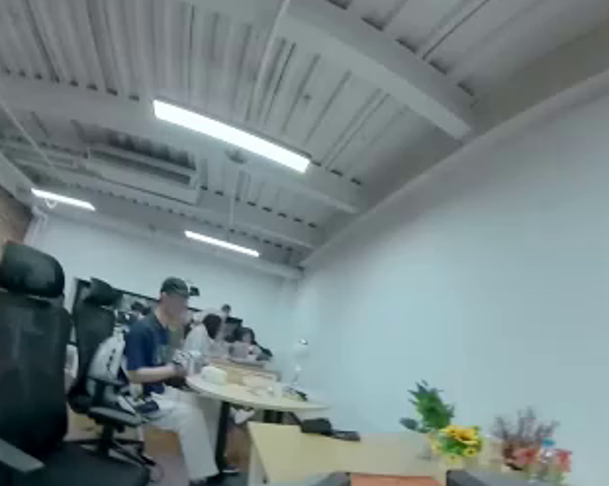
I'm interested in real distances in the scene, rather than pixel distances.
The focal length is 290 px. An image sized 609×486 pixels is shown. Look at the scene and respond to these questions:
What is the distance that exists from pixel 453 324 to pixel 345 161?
2.285 meters

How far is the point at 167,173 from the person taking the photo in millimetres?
4277

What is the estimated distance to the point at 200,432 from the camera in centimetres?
168.6

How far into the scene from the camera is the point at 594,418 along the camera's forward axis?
0.628 metres

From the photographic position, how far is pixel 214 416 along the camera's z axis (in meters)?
1.882

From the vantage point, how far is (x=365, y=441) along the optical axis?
101.3 centimetres

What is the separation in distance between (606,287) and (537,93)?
123.9cm

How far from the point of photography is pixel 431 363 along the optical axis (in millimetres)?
1708

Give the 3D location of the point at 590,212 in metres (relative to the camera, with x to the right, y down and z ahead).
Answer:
(1.247, -0.239, 0.970)

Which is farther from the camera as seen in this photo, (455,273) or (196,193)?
(196,193)

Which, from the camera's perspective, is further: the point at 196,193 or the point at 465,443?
the point at 196,193

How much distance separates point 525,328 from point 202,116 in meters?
2.508

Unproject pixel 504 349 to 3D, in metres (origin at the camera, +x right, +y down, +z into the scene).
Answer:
(1.011, 0.511, 1.202)

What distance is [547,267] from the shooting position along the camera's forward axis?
43.90 inches

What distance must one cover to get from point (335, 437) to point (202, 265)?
196.74 inches

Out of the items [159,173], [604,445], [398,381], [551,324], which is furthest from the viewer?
[159,173]

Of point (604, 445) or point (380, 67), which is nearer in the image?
point (604, 445)

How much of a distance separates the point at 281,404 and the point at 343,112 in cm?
240.6

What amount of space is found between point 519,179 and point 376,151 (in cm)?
172.4

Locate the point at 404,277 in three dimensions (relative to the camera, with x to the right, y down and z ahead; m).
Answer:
(0.824, 0.265, 2.379)

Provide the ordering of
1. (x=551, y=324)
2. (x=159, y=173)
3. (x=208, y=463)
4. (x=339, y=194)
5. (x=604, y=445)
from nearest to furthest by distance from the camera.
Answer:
(x=604, y=445) < (x=551, y=324) < (x=208, y=463) < (x=339, y=194) < (x=159, y=173)

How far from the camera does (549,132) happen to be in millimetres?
1339

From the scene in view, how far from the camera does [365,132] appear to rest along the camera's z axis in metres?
2.831
